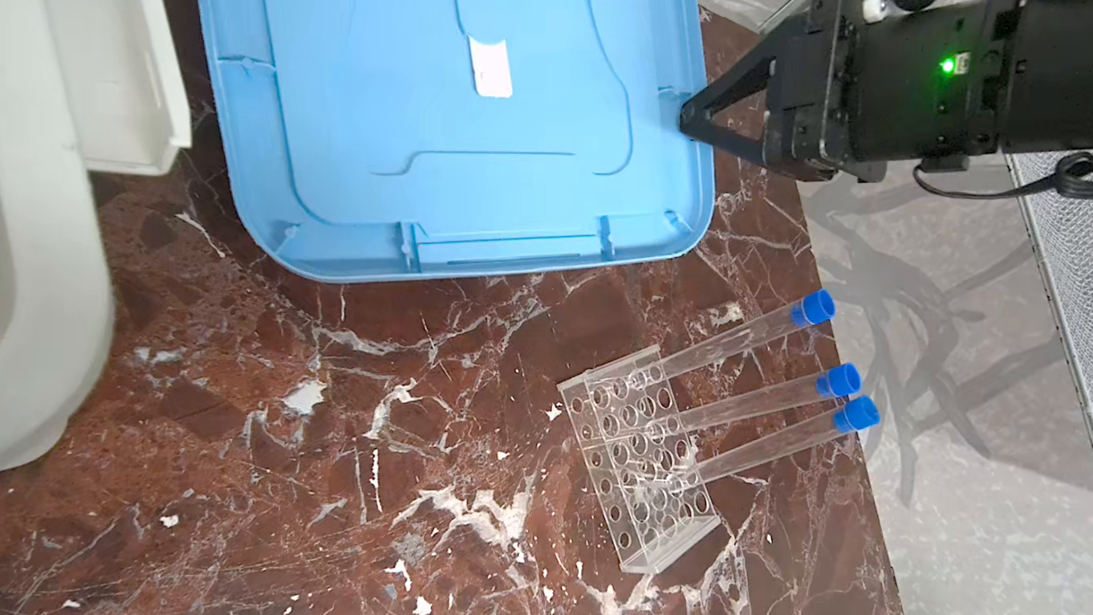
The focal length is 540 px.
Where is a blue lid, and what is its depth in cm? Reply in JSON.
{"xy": [456, 62], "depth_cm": 27.2}
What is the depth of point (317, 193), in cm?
24.1
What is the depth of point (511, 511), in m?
0.342
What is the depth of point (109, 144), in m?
0.135
